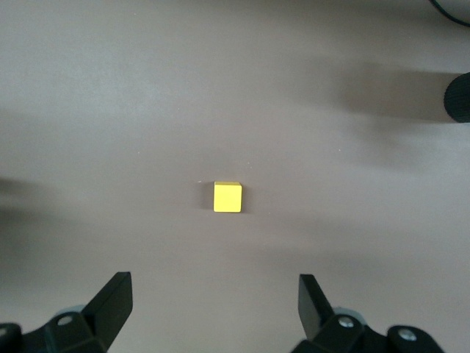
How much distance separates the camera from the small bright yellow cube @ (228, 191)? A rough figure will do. 52cm
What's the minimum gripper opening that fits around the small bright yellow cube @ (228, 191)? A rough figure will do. 5cm
